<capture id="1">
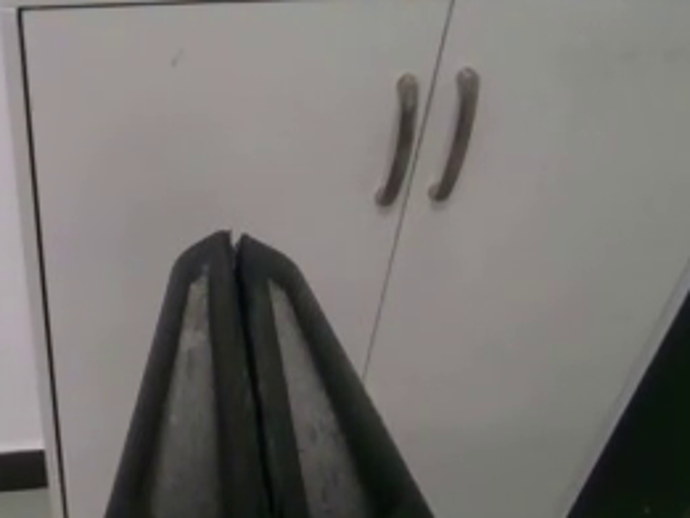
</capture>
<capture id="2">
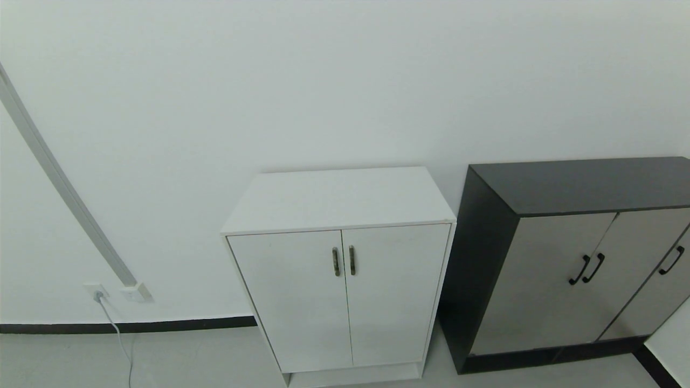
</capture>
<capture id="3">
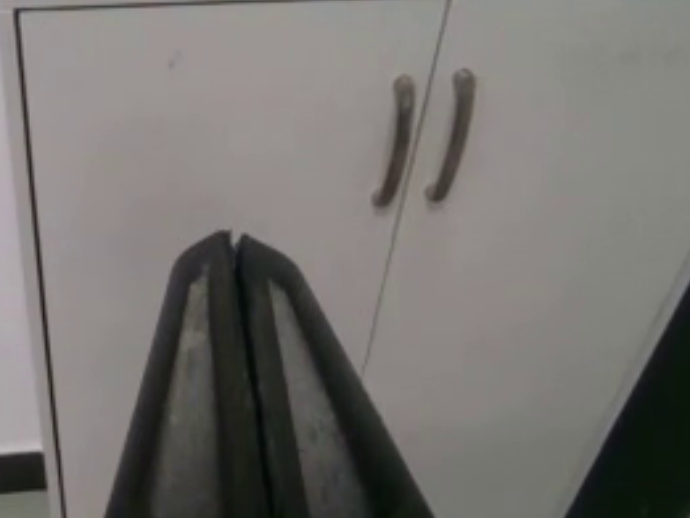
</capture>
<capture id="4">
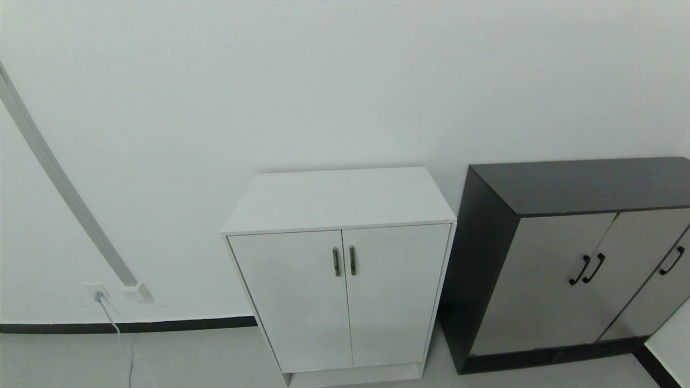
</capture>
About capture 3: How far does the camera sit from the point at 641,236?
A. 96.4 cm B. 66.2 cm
B
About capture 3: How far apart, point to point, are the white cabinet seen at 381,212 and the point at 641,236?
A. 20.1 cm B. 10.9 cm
A
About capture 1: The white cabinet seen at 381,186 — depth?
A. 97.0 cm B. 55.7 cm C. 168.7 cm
B
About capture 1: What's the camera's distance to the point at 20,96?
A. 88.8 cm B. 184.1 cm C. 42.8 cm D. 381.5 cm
C
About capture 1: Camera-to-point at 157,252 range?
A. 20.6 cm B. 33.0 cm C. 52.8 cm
C
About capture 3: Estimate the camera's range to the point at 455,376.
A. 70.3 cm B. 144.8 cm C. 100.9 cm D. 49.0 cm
A
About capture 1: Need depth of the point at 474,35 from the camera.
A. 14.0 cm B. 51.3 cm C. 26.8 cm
B
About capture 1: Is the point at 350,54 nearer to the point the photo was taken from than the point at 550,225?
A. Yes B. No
A
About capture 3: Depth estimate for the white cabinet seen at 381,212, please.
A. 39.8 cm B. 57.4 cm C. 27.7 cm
B
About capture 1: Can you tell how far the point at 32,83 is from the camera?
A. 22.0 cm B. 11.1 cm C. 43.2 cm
C
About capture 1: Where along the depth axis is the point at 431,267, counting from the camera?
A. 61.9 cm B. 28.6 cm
A
